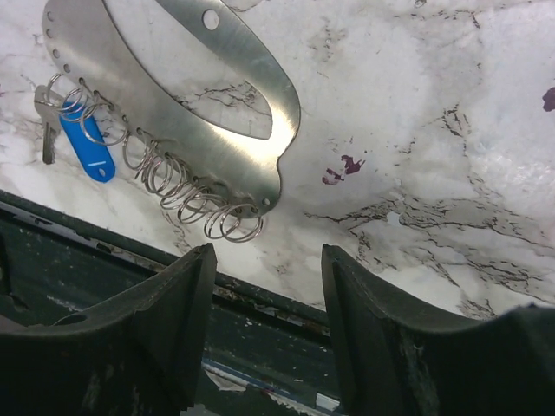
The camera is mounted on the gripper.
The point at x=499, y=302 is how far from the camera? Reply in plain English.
Approximately 16.6 cm.
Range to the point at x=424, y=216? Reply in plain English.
It's 15.8 cm away.
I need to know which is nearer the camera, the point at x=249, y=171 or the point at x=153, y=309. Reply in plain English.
the point at x=153, y=309
